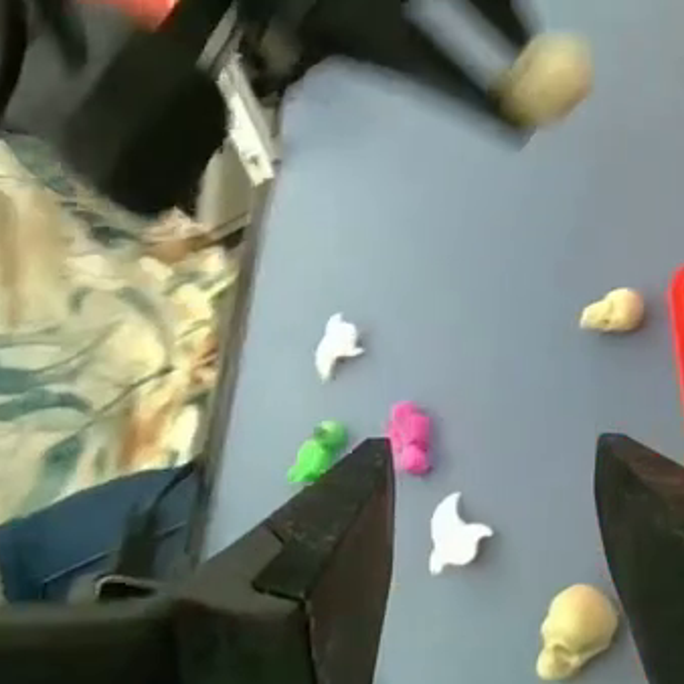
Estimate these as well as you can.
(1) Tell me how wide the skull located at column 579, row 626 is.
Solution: 22 millimetres
